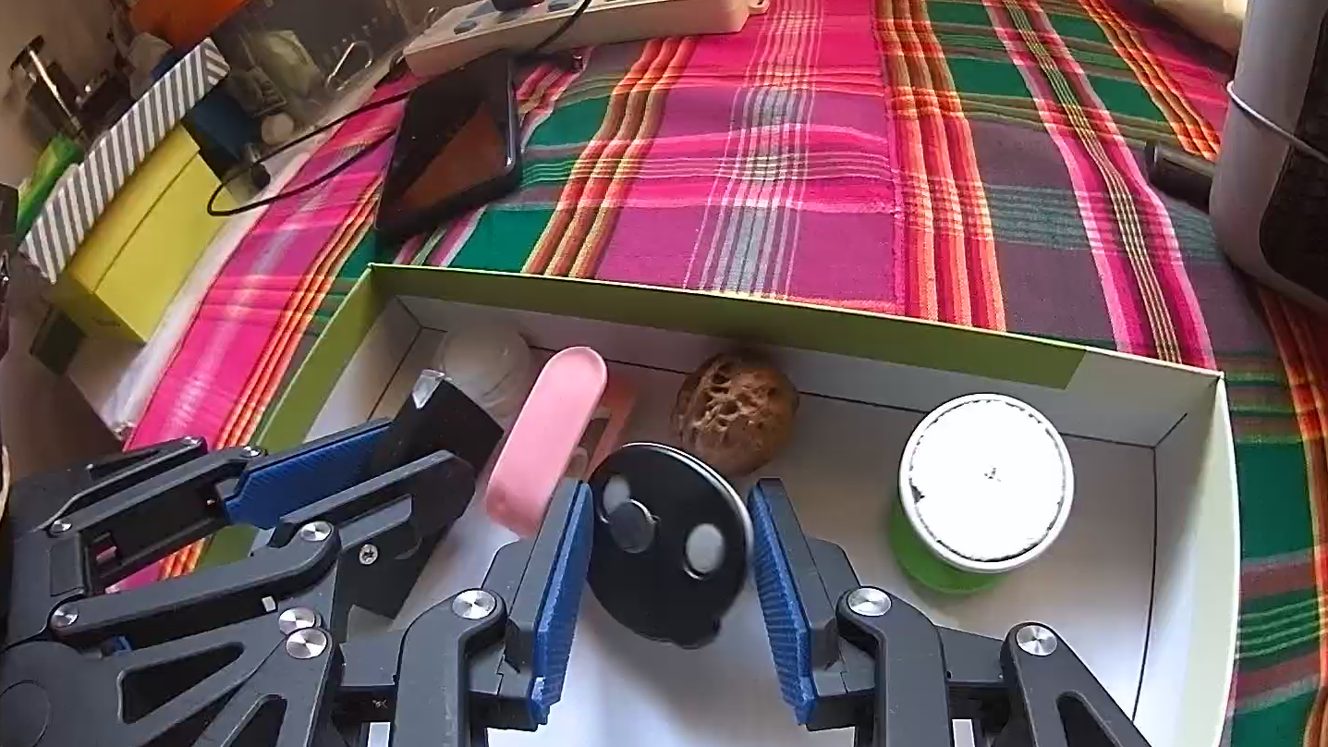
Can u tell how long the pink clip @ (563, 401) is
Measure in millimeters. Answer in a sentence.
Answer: From one end to the other, the pink clip @ (563, 401) is roughly 47 mm.
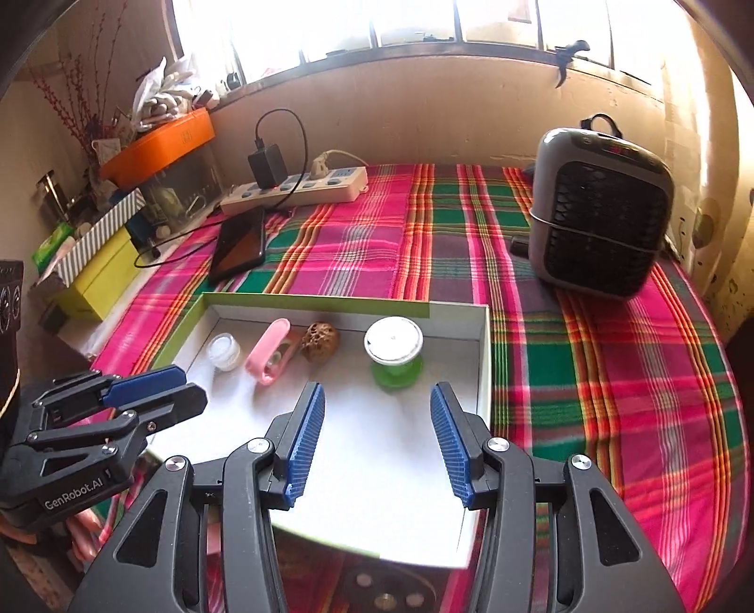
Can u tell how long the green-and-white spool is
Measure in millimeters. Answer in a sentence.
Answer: From one end to the other, the green-and-white spool is roughly 45 mm.
